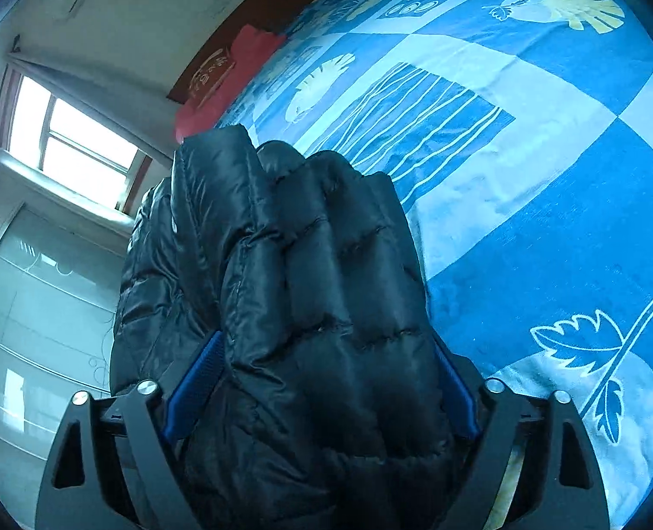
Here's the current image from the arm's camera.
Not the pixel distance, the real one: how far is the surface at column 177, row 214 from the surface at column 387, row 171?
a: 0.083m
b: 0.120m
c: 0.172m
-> b: 0.120m
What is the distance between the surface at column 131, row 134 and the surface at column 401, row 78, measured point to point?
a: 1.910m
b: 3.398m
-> a: 1.910m
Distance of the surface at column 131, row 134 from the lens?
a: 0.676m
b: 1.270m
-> b: 1.270m
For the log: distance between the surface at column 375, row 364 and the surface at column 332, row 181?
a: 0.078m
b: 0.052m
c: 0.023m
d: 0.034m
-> a: 0.078m
